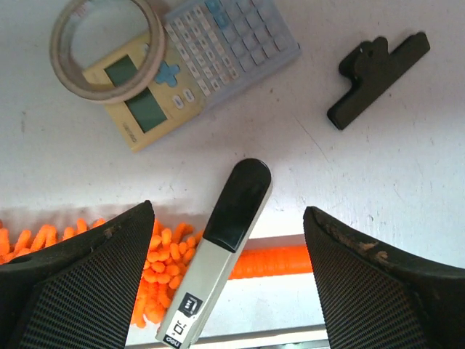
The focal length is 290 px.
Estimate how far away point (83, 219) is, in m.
0.246
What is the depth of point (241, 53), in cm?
22.6
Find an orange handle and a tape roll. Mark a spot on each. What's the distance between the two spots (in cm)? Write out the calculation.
Orange handle: at (281, 261), depth ≈ 24.6 cm
Tape roll: at (68, 72), depth ≈ 22.9 cm
Gap in the image plane ≈ 23.4 cm
Depth gap = 24.6 - 22.9 = 1.7 cm
Straight-line distance = sqrt(gap in the image plane^2 + depth gap^2) = sqrt(23.4^2 + 1.7^2) = 23.5 cm
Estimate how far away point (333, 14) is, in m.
0.239
